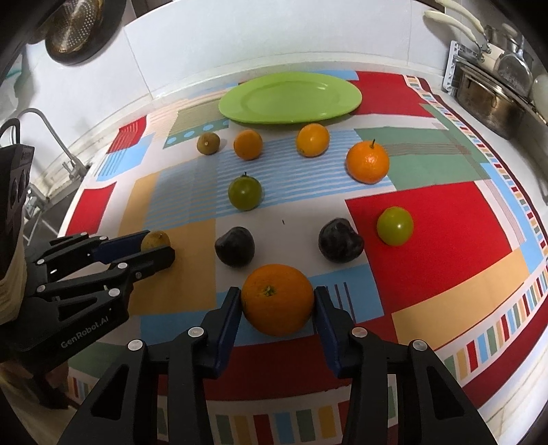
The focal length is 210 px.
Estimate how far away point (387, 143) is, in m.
0.209
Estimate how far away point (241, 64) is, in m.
0.308
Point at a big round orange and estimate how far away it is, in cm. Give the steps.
Pixel: (276, 292)
Opposite edges: (241, 300), (313, 300)
Apparent size = 313 − 241 = 72 px
Physical size ≈ 3.8 cm
Distance from the camera = focal length × physical size / apparent size = 210 × 3.8 / 72 = 11.1 cm
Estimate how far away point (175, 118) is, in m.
0.317
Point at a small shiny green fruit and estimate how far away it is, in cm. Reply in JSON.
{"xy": [394, 224], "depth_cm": 13.2}
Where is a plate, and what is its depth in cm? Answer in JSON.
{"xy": [280, 98], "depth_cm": 28.5}
